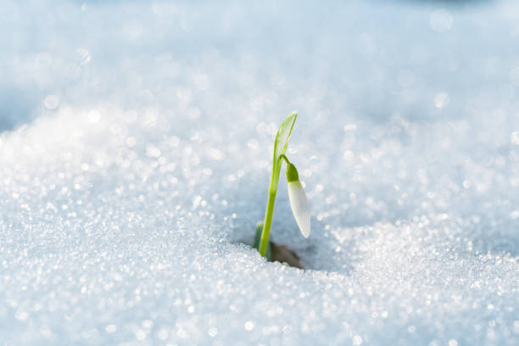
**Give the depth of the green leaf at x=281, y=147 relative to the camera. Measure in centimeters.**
around 29.7 centimeters

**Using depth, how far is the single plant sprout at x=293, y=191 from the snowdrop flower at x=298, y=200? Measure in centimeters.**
around 0.4 centimeters

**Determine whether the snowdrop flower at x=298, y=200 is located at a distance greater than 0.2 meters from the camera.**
yes

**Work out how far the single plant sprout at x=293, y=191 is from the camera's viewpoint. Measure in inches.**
around 11.4 inches

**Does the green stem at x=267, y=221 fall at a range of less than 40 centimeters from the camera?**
yes

